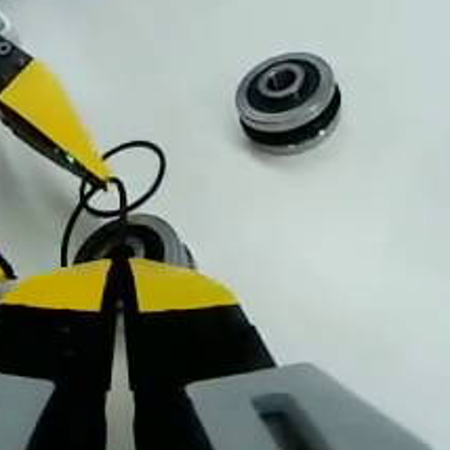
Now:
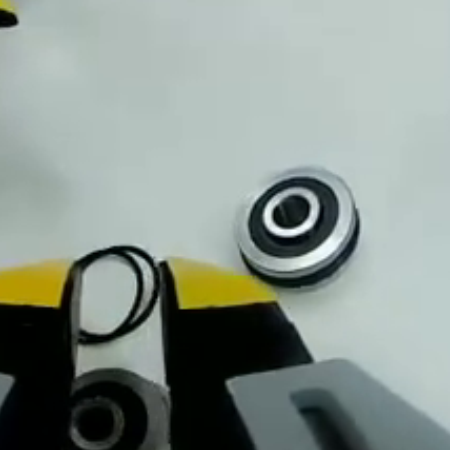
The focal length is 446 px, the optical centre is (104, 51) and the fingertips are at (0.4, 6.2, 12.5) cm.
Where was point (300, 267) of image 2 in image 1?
[285, 119]
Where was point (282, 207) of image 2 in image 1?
[275, 77]
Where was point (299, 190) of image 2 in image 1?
[289, 65]
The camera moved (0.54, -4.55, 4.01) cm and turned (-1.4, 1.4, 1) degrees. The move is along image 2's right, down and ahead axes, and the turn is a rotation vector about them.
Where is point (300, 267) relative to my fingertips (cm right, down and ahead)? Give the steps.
In image 1: (285, 119)
Lens distortion: too large to triangulate
Depth by eye ≈ 11.6 cm
Right of the camera ≈ 6.0 cm
Down from the camera ≈ 6.6 cm
From the fingertips = (right, down, depth) - fingertips = (6.0, 6.6, 11.6) - (0.4, 6.2, 12.5) = (5.6, 0.4, -0.9) cm
Between the fingers? no
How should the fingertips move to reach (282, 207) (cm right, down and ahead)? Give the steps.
In image 1: (275, 77)
Lens distortion: too large to triangulate
Depth by eye ≈ 13.4 cm
Right of the camera ≈ 5.9 cm
Down from the camera ≈ 5.2 cm
From the fingertips = (right, down, depth) - fingertips = (5.9, 5.2, 13.4) - (0.4, 6.2, 12.5) = (5.5, -1.0, 0.9) cm
Between the fingers? no
